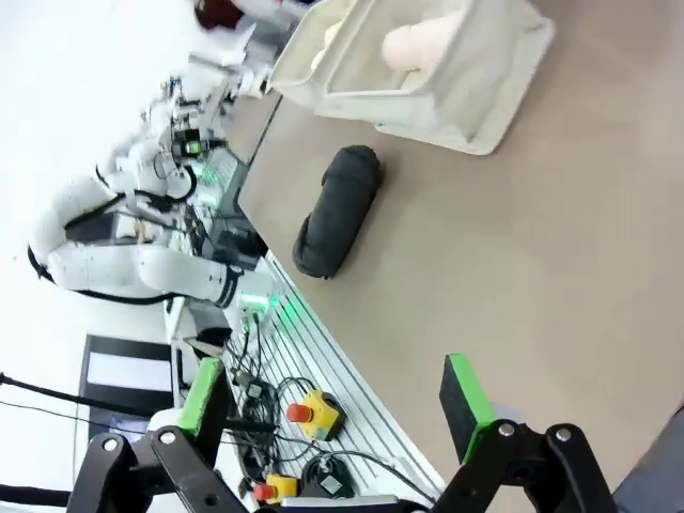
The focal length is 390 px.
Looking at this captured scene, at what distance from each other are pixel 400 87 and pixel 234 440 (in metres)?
0.976

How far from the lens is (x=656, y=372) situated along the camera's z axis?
220 mm

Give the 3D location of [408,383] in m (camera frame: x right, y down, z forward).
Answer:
(0.075, 0.138, 0.431)

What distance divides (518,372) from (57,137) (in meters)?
4.787

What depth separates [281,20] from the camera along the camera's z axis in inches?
154.14

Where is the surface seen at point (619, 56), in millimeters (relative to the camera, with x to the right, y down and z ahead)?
(294, -222, 295)

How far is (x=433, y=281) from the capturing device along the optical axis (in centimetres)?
44.6

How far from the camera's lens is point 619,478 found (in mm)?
214

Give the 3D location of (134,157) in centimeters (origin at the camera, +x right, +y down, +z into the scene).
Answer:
(-61.7, -31.4, 100.0)

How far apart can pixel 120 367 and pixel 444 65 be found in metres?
1.311

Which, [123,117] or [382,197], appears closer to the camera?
[382,197]

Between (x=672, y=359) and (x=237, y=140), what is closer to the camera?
(x=672, y=359)

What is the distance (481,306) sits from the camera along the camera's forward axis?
0.382 meters

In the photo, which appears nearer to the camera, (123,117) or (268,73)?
(268,73)

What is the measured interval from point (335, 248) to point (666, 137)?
17.69 inches

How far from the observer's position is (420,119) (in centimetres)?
42.2

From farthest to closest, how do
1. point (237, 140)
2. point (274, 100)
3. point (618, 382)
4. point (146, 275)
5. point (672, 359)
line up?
point (237, 140)
point (274, 100)
point (146, 275)
point (618, 382)
point (672, 359)

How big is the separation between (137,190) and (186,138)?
220mm

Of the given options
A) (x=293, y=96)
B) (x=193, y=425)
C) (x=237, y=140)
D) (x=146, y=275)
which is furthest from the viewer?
(x=237, y=140)

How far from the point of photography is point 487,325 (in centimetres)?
36.8

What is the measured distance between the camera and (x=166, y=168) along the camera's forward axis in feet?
3.374

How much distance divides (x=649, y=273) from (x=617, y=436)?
134 mm

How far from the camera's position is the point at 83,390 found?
1002 millimetres
